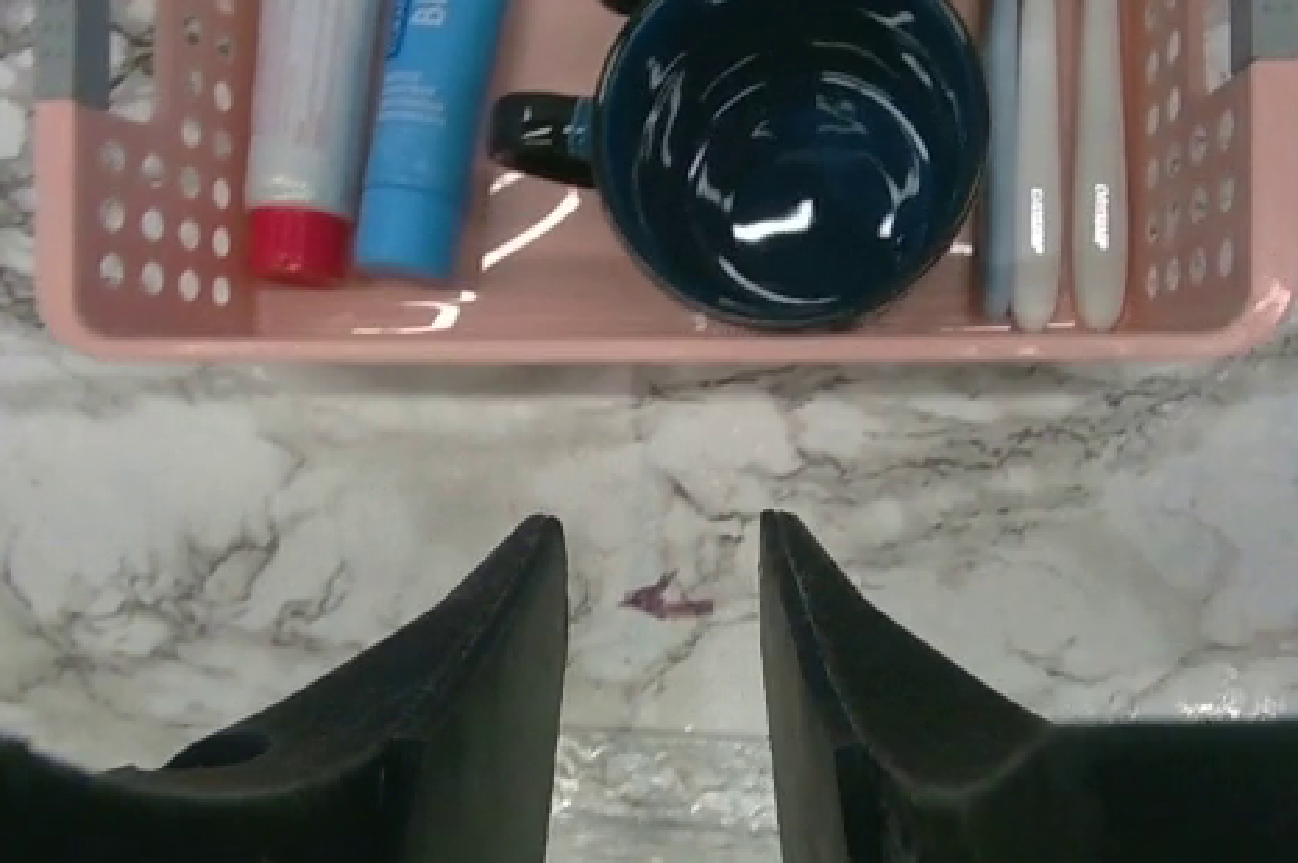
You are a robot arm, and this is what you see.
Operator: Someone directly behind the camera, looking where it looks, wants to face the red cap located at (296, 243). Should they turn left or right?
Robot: Left
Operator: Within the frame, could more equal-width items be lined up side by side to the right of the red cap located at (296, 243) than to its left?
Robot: Yes
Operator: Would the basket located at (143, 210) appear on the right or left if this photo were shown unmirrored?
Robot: Left
